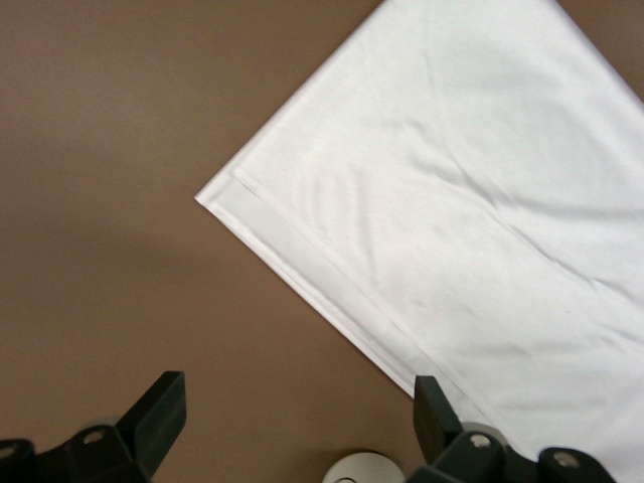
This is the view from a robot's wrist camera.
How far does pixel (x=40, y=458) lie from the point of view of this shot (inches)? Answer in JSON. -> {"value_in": 4.1}
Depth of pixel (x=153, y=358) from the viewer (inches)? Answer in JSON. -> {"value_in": 14.5}
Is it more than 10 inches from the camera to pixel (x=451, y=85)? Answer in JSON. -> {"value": true}
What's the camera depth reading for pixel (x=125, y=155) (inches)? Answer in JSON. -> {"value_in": 13.7}
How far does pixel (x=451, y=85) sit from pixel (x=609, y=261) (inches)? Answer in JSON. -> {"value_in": 9.3}
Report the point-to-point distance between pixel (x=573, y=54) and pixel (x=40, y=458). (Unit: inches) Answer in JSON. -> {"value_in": 18.2}
